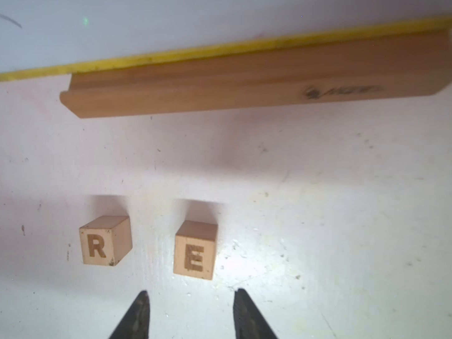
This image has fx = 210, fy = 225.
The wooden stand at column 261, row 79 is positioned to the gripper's right.
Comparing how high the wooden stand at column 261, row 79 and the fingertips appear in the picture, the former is higher.
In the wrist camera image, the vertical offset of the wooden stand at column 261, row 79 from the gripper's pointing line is 8.4 cm up.
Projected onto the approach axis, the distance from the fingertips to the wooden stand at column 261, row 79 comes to 4.9 cm.
